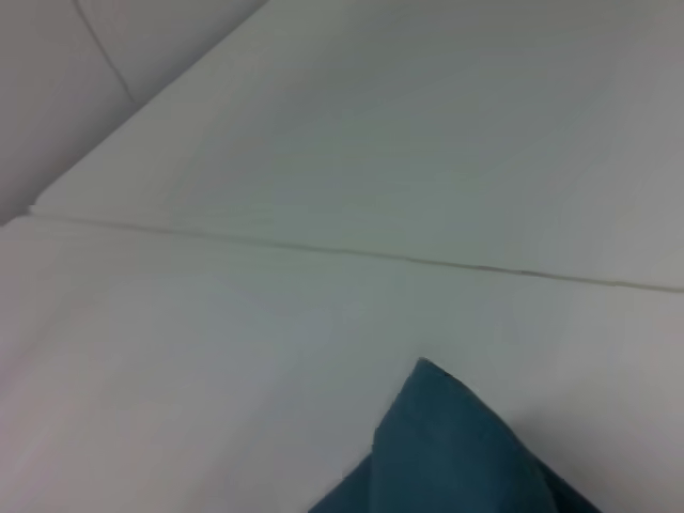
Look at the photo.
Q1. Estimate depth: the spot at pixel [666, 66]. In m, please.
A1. 0.470 m

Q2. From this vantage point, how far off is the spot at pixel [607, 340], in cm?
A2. 31.7 cm

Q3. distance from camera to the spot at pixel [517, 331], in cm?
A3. 34.0 cm

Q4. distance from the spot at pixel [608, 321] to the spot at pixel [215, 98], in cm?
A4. 55.6 cm

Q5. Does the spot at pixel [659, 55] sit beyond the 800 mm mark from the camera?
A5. No

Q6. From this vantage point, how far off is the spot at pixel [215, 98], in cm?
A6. 75.1 cm

